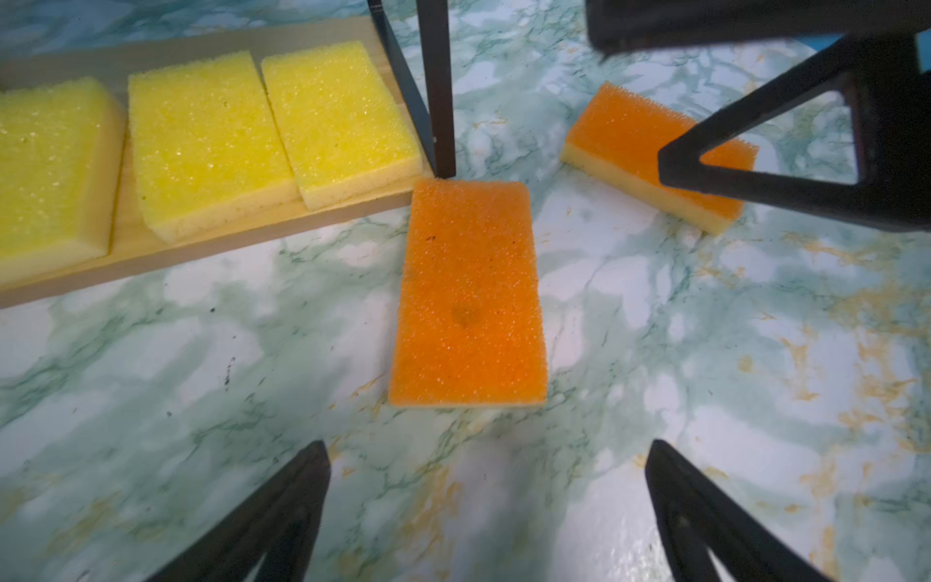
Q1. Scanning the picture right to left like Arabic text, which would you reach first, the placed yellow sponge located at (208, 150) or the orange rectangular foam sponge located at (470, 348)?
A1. the orange rectangular foam sponge

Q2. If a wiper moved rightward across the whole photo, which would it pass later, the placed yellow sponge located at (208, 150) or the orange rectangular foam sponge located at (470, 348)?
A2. the orange rectangular foam sponge

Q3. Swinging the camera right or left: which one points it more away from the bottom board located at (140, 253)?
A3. right

